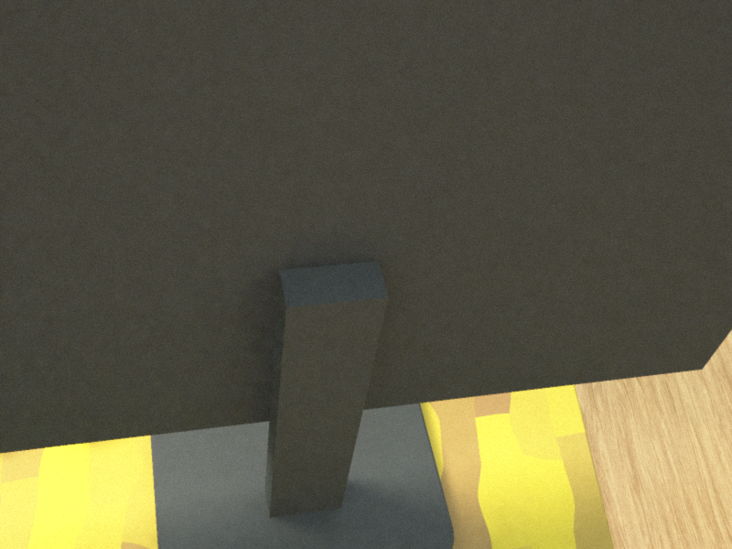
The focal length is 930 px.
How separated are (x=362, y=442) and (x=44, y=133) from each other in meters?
0.422

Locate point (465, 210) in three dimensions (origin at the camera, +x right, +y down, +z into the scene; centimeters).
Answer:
(5.3, -3.4, 49.3)

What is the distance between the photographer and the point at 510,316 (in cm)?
58.6

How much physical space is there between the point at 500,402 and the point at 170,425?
0.999 ft

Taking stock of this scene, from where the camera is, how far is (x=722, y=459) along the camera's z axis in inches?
63.23

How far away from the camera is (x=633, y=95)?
44.8 cm

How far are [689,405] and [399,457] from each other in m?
1.085

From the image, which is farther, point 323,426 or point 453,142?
point 323,426

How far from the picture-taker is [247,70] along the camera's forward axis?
15.33 inches

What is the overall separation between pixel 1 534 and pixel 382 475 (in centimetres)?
28.4

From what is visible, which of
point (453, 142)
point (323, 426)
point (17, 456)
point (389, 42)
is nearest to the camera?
point (389, 42)

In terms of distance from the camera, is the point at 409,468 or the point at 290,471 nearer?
the point at 290,471

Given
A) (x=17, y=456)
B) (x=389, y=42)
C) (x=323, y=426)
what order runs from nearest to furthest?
1. (x=389, y=42)
2. (x=323, y=426)
3. (x=17, y=456)

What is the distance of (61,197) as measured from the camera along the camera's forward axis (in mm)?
426

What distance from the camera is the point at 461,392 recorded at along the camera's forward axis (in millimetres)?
655

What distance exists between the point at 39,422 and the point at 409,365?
236mm

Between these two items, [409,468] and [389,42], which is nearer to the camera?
[389,42]

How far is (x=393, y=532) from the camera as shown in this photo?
700 mm

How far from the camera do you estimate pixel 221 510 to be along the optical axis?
0.695 metres

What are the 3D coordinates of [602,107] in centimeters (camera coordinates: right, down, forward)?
(11.5, -8.1, 45.0)

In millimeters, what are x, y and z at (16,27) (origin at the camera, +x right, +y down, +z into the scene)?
(-132, -93, 351)

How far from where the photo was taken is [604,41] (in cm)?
41.6

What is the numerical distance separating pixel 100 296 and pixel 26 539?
281 mm
